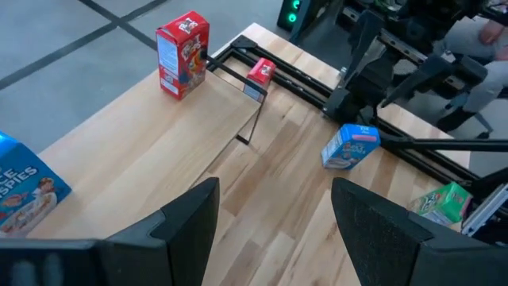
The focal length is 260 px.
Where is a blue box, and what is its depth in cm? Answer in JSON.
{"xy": [355, 141], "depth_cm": 52.8}
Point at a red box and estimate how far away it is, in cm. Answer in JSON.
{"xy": [182, 35], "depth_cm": 35.9}
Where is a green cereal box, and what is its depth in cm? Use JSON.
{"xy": [441, 206], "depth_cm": 48.8}
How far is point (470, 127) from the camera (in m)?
1.952
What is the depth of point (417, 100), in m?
2.005
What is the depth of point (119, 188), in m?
0.356
